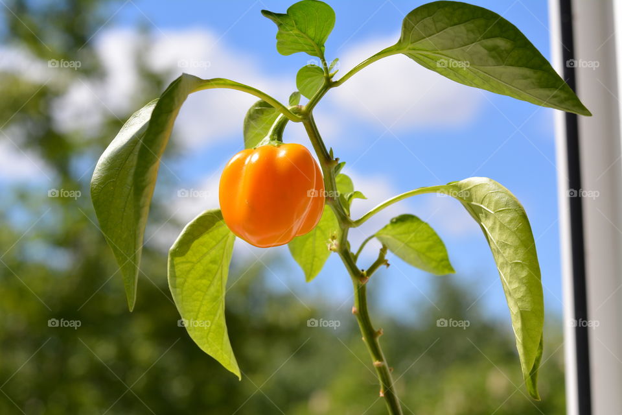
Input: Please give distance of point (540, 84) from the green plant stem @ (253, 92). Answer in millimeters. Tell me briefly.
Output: My estimate is 107 millimeters.
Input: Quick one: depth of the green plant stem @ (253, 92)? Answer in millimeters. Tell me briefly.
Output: Estimated at 323 millimeters.
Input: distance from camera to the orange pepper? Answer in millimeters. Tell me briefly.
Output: Maybe 322 millimeters.
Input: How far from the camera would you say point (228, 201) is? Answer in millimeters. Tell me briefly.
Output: Maybe 330 millimeters.
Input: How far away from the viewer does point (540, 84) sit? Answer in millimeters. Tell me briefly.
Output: Maybe 304 millimeters.
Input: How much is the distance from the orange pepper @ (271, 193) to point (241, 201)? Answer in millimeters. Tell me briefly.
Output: approx 12 millimeters
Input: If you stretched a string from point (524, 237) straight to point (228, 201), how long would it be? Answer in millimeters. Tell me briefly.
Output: 114 millimeters
